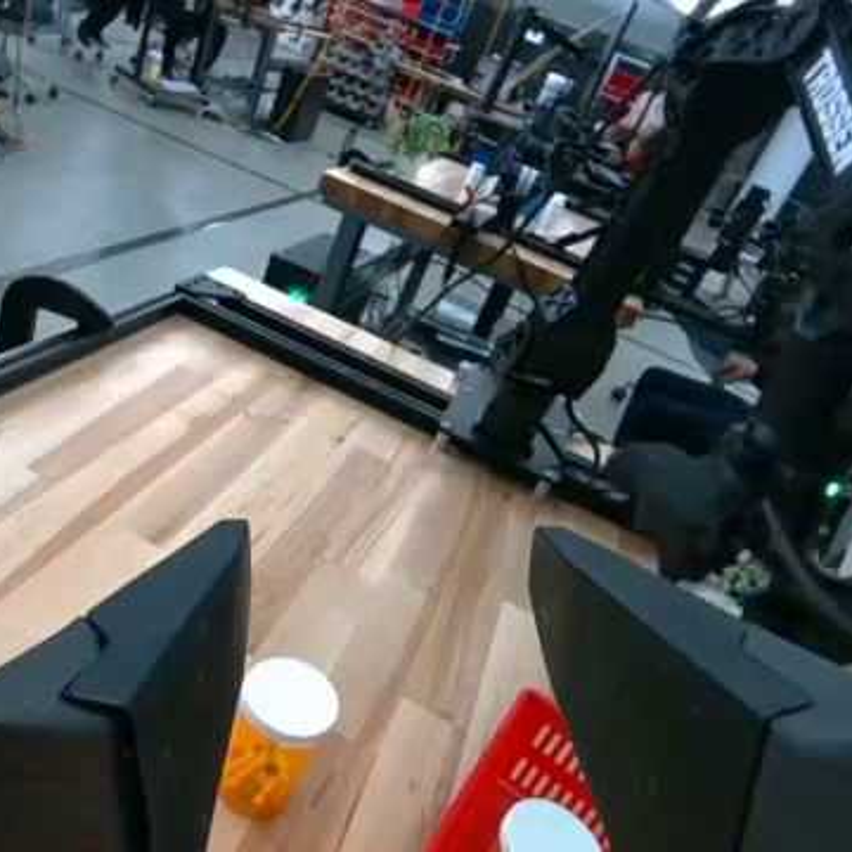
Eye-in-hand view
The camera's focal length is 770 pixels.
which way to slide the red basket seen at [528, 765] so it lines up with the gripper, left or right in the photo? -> Left
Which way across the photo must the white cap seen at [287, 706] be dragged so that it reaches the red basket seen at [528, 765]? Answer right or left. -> Right
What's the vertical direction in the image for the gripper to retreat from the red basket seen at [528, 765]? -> Up
